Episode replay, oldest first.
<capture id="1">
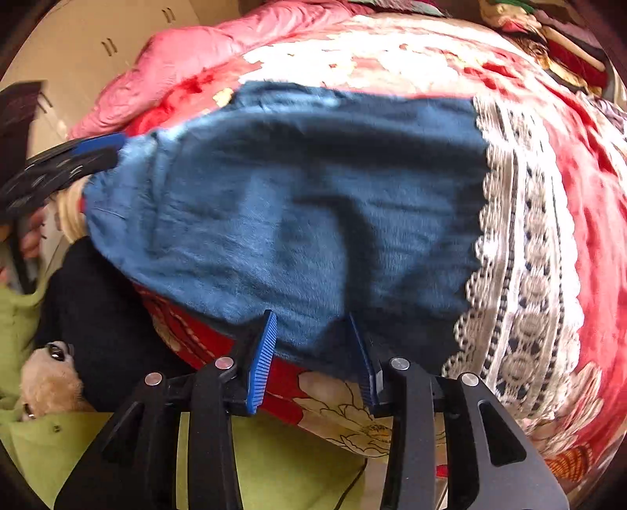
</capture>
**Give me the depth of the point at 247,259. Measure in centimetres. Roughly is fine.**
14 cm

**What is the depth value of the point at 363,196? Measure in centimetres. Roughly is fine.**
13 cm

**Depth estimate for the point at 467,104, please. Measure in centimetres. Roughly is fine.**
13 cm

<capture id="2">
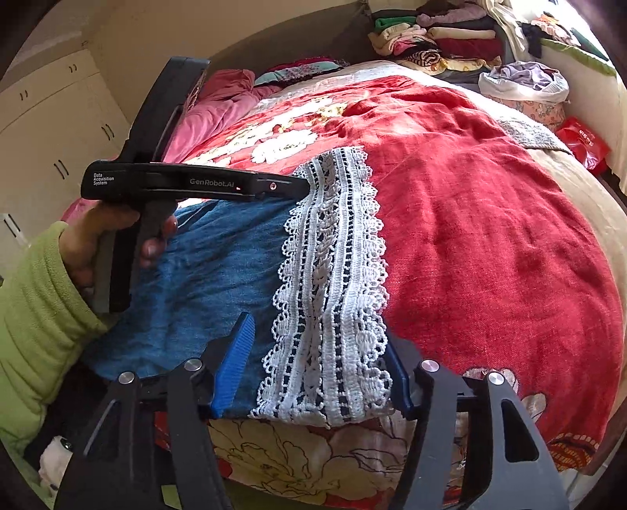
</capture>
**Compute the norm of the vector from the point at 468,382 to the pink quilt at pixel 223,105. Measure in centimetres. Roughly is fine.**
136 cm

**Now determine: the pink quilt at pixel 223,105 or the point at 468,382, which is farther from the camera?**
the pink quilt at pixel 223,105

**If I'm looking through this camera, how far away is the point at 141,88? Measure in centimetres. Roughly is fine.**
169 cm

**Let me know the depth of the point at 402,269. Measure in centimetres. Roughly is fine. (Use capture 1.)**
11 cm

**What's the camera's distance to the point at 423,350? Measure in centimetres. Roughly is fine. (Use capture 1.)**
10 cm

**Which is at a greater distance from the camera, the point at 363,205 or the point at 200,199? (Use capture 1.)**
the point at 200,199

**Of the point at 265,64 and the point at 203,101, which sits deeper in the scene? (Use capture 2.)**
the point at 265,64

